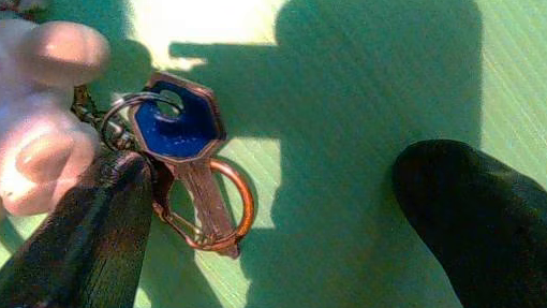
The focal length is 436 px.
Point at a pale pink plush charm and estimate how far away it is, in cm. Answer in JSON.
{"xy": [3, 112], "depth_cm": 7.8}
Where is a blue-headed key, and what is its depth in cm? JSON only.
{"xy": [178, 130], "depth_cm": 10.0}
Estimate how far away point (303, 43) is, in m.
0.101
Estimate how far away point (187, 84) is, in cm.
9.8
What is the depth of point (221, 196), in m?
0.100
